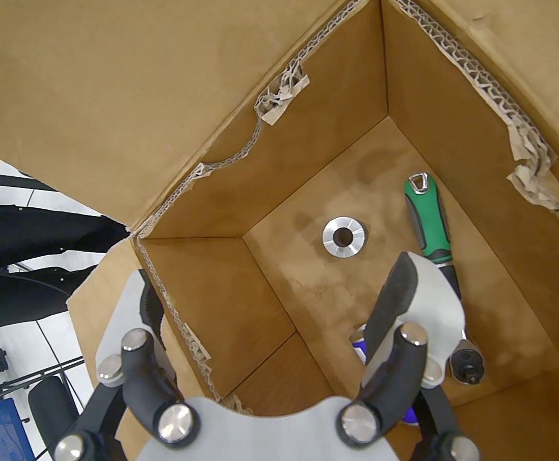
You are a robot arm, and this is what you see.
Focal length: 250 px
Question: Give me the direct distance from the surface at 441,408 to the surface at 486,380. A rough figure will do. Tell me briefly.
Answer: Straight-line distance, the surface at 441,408 to the surface at 486,380: 229mm.

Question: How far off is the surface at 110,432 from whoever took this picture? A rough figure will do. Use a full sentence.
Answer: The surface at 110,432 lies at roughly 65mm from the camera.

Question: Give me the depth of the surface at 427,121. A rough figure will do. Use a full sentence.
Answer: As far as I can tell, the surface at 427,121 is 181mm from the camera.

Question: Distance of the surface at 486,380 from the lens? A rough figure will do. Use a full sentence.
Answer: The surface at 486,380 is at a depth of 217mm.

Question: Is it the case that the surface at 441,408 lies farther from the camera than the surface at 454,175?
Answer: no

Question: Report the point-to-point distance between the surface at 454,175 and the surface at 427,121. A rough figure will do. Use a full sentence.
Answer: The actual distance between the surface at 454,175 and the surface at 427,121 is close to 51mm.

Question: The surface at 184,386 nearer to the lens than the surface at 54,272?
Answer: yes

